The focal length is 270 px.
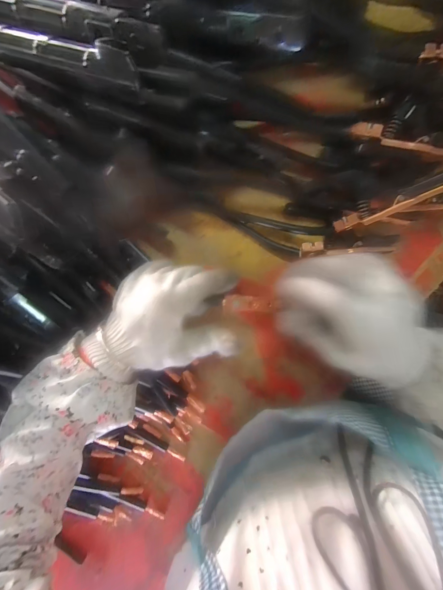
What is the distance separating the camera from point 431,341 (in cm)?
23.6

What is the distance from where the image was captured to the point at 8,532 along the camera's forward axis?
0.675 feet

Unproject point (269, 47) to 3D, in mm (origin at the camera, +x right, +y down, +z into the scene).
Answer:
(43, -223, 239)

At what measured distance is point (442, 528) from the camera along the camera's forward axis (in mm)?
164

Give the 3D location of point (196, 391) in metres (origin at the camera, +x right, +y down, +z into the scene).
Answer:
(-0.028, 0.112, 0.315)

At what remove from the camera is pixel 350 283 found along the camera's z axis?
198 mm

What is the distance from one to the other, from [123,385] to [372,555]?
219 millimetres

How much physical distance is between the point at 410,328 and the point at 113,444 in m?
0.32

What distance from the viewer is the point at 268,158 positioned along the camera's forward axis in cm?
27.9

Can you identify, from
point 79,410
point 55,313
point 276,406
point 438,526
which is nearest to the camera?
point 438,526

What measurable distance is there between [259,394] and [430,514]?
0.556ft

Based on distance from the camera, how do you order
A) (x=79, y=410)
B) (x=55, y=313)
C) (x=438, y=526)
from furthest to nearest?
(x=55, y=313) > (x=79, y=410) > (x=438, y=526)

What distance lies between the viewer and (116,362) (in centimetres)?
23.6

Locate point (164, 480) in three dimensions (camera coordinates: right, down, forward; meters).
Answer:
(-0.068, 0.224, 0.329)

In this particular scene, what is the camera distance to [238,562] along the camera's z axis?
7.41 inches

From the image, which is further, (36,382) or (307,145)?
(307,145)

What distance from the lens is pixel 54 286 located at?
270 millimetres

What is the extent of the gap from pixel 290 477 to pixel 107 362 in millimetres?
192

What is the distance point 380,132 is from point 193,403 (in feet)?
1.07

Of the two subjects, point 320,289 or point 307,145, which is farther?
point 307,145

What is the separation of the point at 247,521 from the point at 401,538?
0.11 metres

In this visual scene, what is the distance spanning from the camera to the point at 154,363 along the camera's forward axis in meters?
0.24

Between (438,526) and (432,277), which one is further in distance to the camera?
(432,277)
